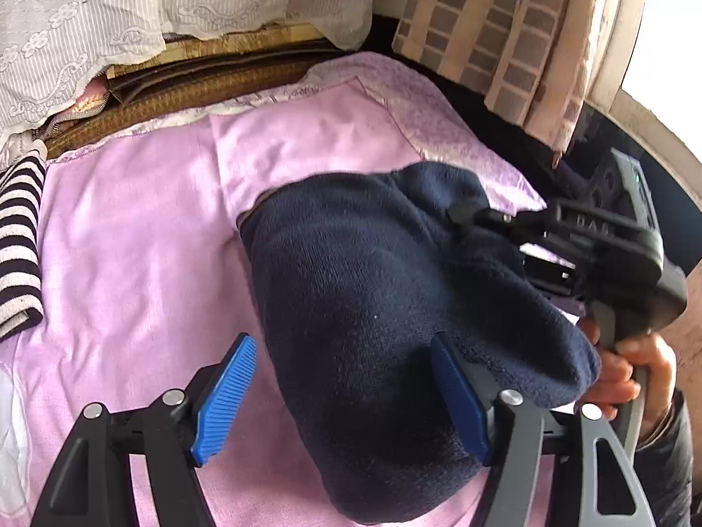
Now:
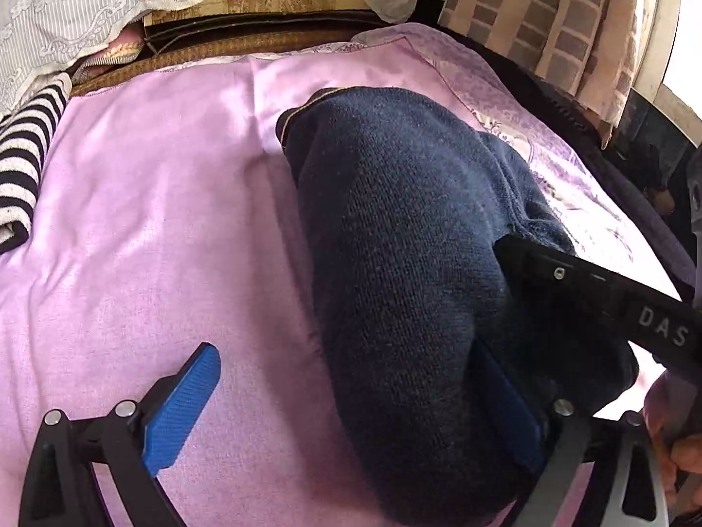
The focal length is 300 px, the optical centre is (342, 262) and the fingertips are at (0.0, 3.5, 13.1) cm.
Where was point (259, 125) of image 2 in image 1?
[226, 201]
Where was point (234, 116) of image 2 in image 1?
[203, 191]
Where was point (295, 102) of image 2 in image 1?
[256, 169]
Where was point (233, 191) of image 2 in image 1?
[214, 273]
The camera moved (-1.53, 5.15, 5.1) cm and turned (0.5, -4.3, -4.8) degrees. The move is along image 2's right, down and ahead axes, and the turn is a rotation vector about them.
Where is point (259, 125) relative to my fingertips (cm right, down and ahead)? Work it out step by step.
Same point in image 1: (226, 201)
Lens distortion: too large to triangulate
Depth: about 23.6 cm
Right of the camera: about -7.3 cm
Down from the camera: about -12.0 cm
From the fingertips = (right, down, depth) - fingertips = (-7.3, -12.0, 23.6) - (0.0, 3.5, 13.1) = (-7.3, -15.5, 10.5) cm
Is that point where the fingertips would close? no
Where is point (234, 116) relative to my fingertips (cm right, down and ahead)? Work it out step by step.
Same point in image 1: (203, 191)
Lens distortion: too large to triangulate
Depth: about 23.7 cm
Right of the camera: about -9.9 cm
Down from the camera: about -13.4 cm
From the fingertips = (right, down, depth) - fingertips = (-9.9, -13.4, 23.7) - (0.0, 3.5, 13.1) = (-9.9, -16.9, 10.6) cm
Is that point where the fingertips would close? no
